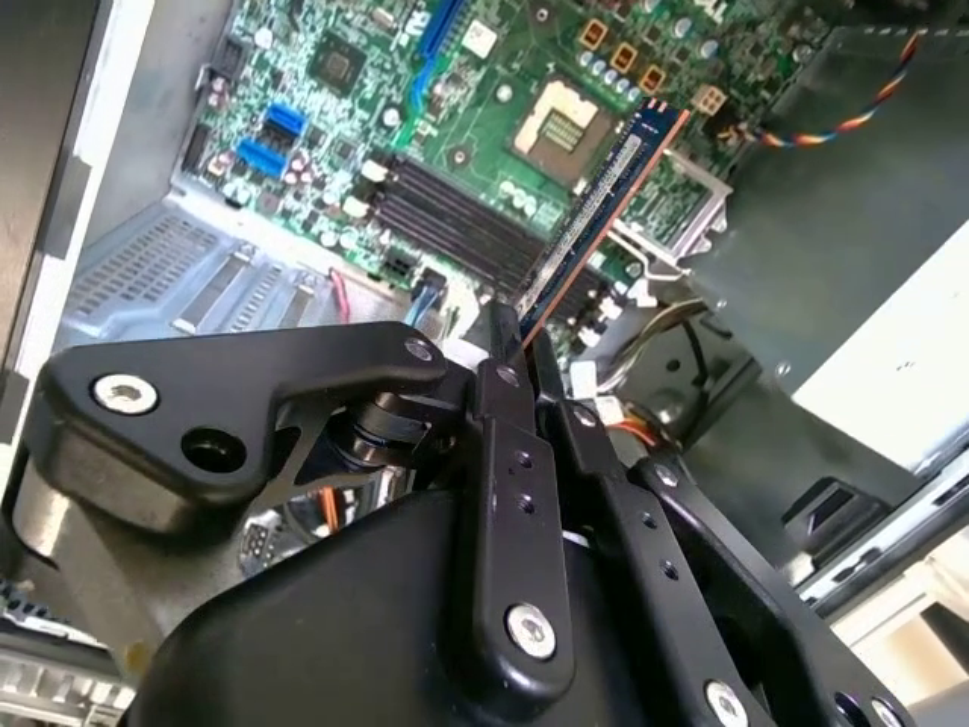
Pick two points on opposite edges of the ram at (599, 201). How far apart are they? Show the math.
Physical size: about 5.8 cm
Edge pixels: (519, 317), (667, 106)
Size in pixels = sqrt((667 - 519)^2 + (317 - 106)^2) = 258 px
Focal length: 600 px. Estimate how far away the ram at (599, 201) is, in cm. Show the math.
Depth = focal length * physical size / size in pixels = 600 * 5.8 / 258 = 13.5 cm
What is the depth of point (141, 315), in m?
0.232
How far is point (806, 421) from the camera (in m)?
0.337
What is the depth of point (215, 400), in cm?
7.4
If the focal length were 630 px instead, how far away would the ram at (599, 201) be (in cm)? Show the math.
Depth = focal length * physical size / size in pixels = 630 * 5.8 / 258 = 14.2 cm
